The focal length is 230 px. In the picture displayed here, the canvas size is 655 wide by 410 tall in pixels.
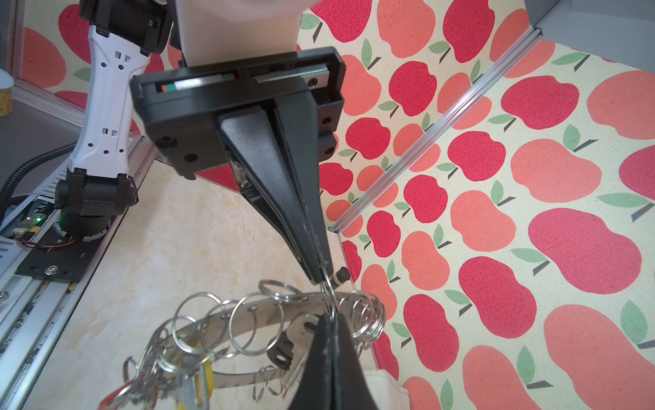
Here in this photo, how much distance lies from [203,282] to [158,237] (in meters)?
0.14

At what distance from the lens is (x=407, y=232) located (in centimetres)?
82.9

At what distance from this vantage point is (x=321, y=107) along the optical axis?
0.13 m

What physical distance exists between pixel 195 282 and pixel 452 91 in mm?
929

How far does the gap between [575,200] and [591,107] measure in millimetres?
236

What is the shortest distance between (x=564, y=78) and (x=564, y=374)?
69.2 centimetres

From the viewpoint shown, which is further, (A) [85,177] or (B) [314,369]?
(A) [85,177]

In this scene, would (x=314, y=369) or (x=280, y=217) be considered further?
(x=280, y=217)

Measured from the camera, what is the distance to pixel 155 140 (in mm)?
96

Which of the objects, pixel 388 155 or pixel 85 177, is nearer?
pixel 85 177

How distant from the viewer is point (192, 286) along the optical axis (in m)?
0.49

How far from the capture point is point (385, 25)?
61.3cm

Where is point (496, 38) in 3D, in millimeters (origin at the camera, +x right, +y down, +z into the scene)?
(512, -455, 709)

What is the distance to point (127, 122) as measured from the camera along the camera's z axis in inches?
14.00

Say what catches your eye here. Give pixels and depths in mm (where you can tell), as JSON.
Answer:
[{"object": "yellow-tagged key", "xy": [209, 379], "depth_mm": 123}, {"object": "keyring", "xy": [247, 315]}]

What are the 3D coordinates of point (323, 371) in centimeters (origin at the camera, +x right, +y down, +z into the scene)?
(-0.2, 4.6, 6.4)

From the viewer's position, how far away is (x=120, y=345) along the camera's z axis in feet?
1.20

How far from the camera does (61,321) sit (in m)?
0.34
